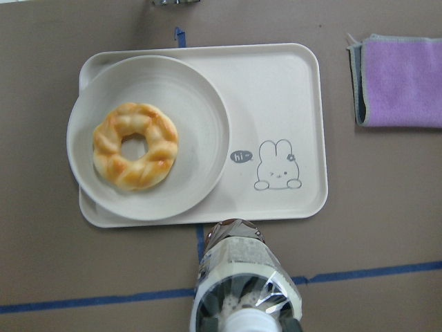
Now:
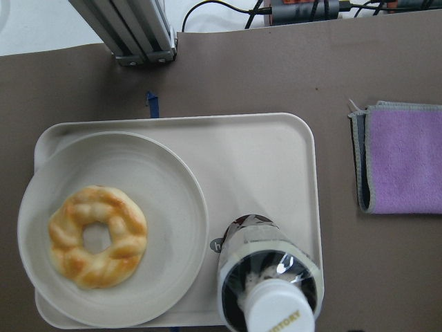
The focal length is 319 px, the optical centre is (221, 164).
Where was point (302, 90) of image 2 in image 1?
[307, 26]
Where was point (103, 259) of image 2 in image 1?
[141, 162]
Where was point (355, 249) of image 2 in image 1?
[353, 159]
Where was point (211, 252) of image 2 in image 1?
[231, 162]
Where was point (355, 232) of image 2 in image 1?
[353, 145]
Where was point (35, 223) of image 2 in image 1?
[81, 135]
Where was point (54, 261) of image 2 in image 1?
[99, 165]
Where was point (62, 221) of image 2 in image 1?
[106, 130]
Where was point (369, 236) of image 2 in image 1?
[365, 148]
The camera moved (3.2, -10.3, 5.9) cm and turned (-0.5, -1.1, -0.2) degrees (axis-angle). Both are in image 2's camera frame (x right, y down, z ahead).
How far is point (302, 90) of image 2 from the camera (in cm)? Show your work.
In image 1: (307, 26)
Lens distortion: small
Without the rotation = (307, 26) rotated by (0.5, 1.1, 0.2) degrees = (314, 22)
Shift in y = 22 - 90 = -68 px
Pixels from centre = 22 - 164 = -142 px
Depth = (focal length × move down - pixels from centre × move ahead) / shift = (319 × (-10.3) - (-142) × 5.9) / (-68) = (-3285.7 - (-837.8)) / (-68) = -2447.9 / (-68) = 36.0 cm
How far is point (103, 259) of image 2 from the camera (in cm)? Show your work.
In image 1: (141, 162)
Lens distortion: small
Without the rotation = (141, 162) rotated by (0.5, 1.1, 0.2) degrees = (147, 159)
Shift in y = 159 - 259 = -100 px
Pixels from centre = 159 - 164 = -5 px
Depth = (focal length × move down - pixels from centre × move ahead) / shift = (319 × (-10.3) - (-5) × 5.9) / (-100) = (-3285.7 - (-29.5)) / (-100) = -3256.2 / (-100) = 32.6 cm
